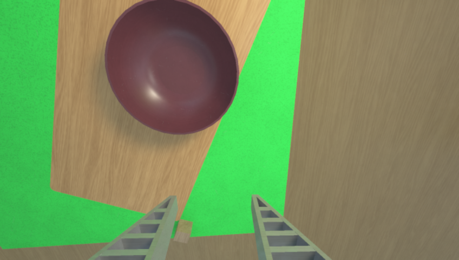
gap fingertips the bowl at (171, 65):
242 mm.
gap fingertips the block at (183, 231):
347 mm.
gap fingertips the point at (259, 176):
288 mm.
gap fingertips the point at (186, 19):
237 mm.
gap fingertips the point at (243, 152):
253 mm.
